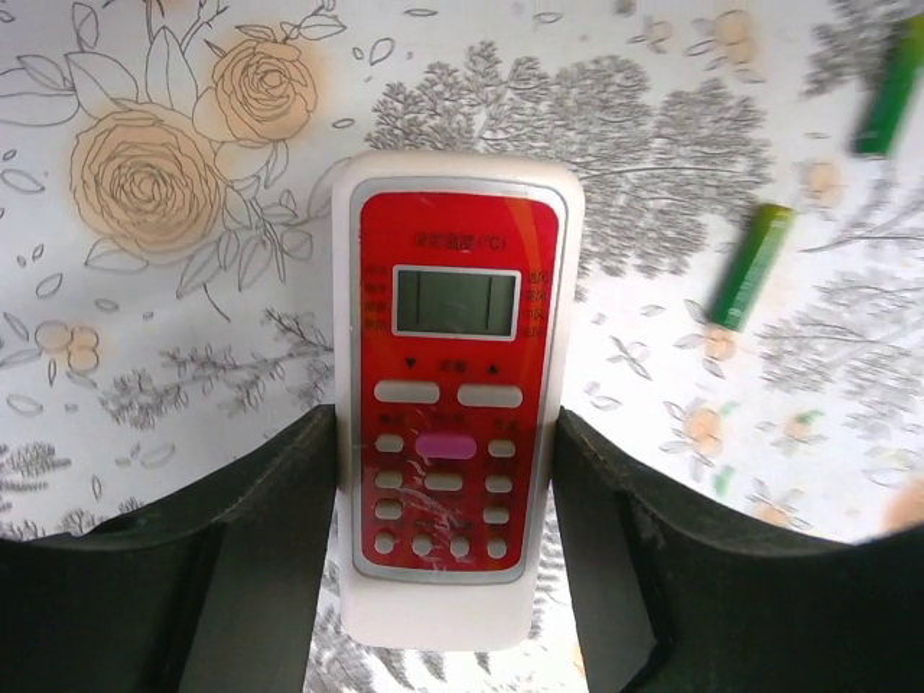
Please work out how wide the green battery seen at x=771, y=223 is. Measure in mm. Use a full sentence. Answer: A grasp on the green battery seen at x=771, y=223 requires a jaw opening of about 12 mm.
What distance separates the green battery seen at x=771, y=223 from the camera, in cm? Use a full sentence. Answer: The green battery seen at x=771, y=223 sits 18.4 cm from the camera.
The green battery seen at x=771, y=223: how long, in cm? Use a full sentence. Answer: Physically, the green battery seen at x=771, y=223 is about 4.2 cm in length.
